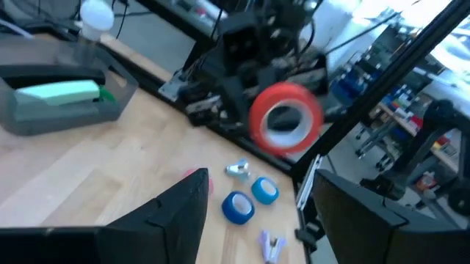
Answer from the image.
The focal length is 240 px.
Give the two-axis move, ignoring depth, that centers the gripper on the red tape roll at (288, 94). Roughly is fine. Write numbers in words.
three centimetres right / two centimetres up
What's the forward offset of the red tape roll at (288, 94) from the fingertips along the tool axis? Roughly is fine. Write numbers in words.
ten centimetres
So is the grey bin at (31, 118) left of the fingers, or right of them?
left
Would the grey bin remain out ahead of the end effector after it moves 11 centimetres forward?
yes
